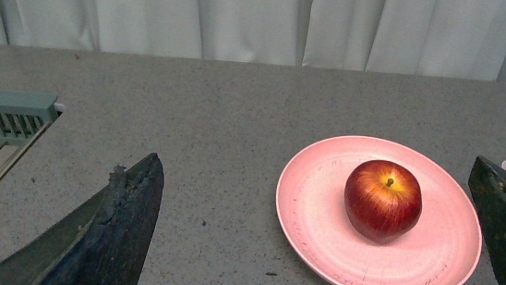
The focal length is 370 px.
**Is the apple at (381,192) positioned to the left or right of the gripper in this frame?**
Right.

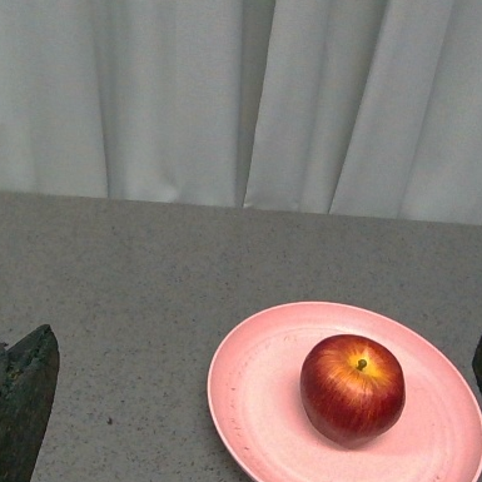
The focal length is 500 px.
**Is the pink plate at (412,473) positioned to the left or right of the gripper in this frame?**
Right.

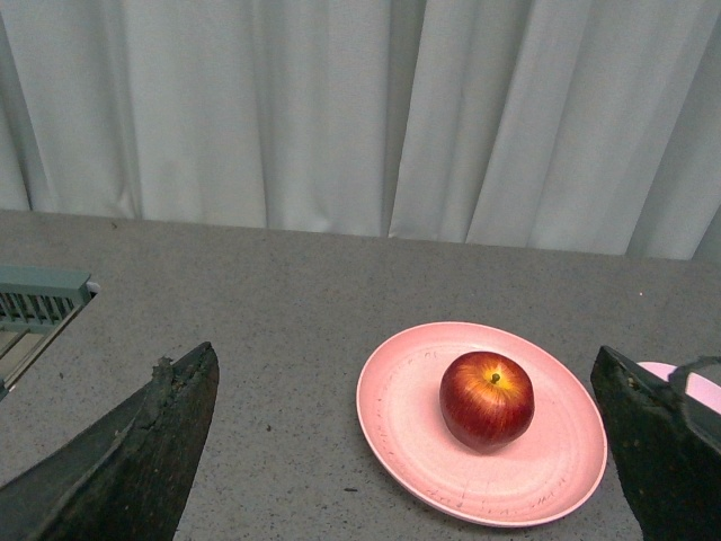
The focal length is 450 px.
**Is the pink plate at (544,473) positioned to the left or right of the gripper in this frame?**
Right.

